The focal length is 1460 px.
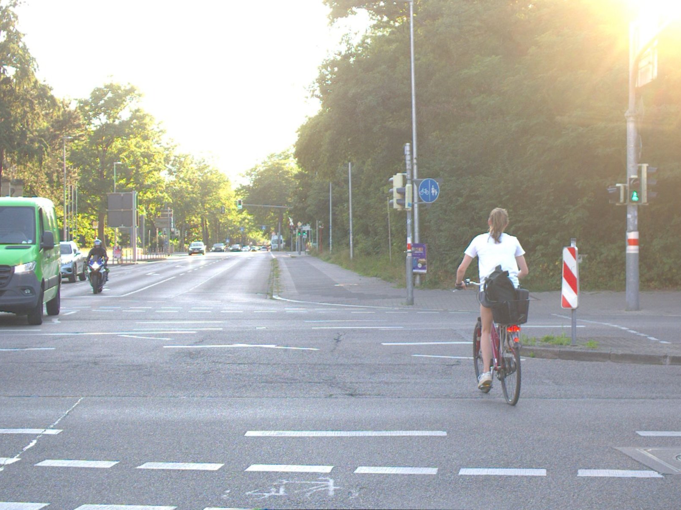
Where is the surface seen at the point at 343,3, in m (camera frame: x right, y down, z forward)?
(0.11, -8.08, 46.98)

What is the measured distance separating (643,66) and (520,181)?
225 inches

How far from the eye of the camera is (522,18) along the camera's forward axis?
41538mm

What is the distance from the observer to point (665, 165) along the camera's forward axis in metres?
36.8

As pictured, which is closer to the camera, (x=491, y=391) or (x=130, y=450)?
(x=130, y=450)

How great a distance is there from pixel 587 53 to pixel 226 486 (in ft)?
97.8

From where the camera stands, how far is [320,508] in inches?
328

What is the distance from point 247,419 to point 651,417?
3.45m

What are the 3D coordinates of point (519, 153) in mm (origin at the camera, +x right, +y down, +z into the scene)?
(5102, -2879, 41537)

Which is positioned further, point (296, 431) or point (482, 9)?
point (482, 9)

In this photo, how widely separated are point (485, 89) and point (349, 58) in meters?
6.76

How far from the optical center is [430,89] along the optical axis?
47.3 m

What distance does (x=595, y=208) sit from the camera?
129 ft

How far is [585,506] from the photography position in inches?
327

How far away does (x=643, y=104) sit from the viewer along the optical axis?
3702 centimetres

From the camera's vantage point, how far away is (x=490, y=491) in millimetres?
8892

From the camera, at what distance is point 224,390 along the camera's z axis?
14.6 metres

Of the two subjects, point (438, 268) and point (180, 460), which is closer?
point (180, 460)

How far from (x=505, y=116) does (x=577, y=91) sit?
837cm

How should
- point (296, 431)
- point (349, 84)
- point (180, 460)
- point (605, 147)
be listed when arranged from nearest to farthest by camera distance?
point (180, 460), point (296, 431), point (605, 147), point (349, 84)

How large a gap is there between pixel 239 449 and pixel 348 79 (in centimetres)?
3726

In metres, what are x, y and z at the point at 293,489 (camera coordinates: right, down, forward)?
(-0.29, 1.43, 8.95)

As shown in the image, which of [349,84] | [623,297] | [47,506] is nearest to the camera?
[47,506]
